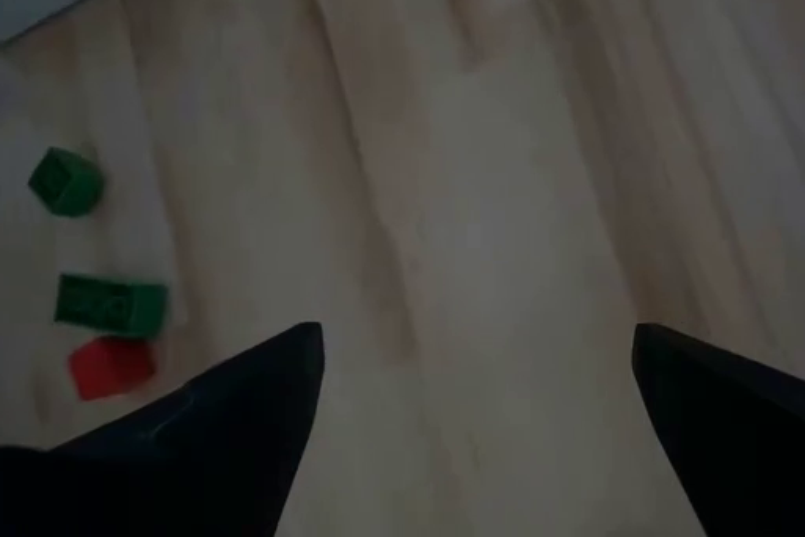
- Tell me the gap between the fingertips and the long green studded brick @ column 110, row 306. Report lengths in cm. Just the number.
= 28.5
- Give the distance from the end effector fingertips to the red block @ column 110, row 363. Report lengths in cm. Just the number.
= 27.7
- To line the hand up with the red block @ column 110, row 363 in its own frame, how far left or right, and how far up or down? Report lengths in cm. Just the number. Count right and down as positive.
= -20.1, 10.6
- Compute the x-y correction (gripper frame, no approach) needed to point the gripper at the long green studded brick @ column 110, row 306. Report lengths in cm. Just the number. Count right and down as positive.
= -20.8, 8.0
